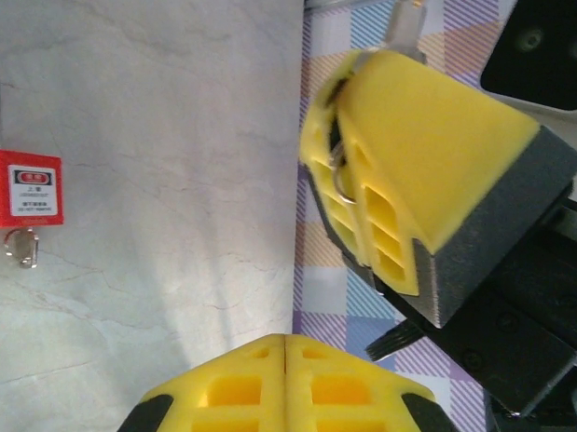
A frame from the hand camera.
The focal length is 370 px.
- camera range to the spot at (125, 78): 12 inches.
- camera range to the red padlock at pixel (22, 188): 8 inches.
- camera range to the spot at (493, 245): 3 inches.
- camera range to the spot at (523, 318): 4 inches.
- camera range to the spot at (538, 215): 3 inches.
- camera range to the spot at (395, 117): 3 inches.
